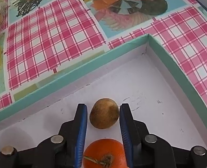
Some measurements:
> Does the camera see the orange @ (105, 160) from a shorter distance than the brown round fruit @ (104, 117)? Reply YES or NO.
YES
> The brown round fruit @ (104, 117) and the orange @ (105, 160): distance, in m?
about 0.035 meters
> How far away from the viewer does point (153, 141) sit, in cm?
about 7.5 centimeters
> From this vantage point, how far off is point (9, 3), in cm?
about 24.2 centimeters
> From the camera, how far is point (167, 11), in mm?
about 166 millimeters
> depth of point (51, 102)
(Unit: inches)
about 6.0 inches
